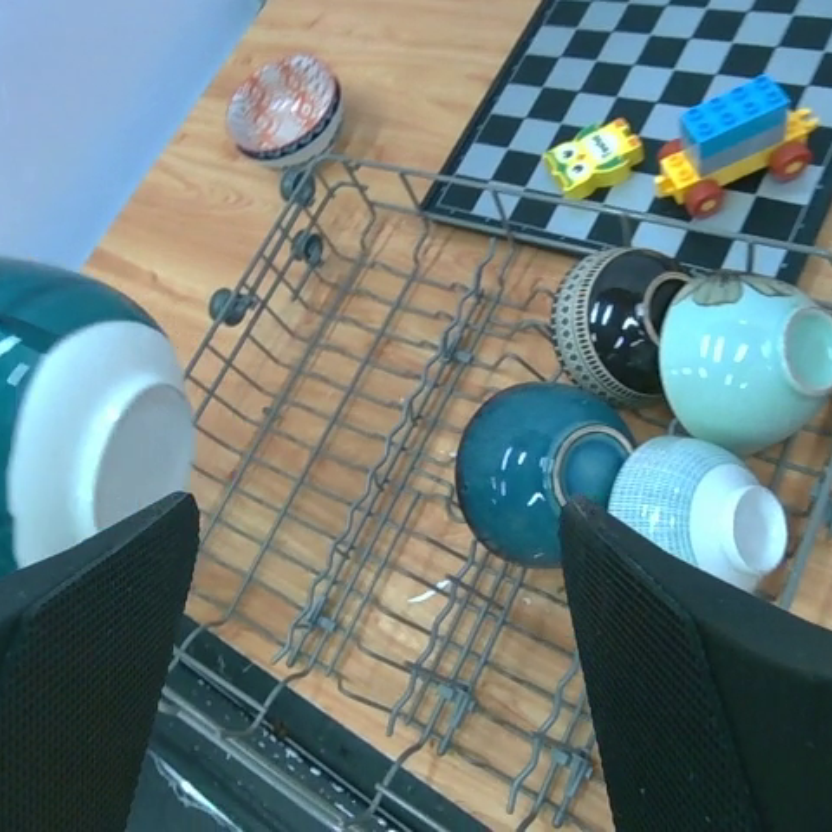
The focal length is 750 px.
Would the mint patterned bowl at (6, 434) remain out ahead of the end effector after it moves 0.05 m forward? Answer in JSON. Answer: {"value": false}
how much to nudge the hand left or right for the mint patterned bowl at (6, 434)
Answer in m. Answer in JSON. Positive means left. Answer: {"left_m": 0.095}
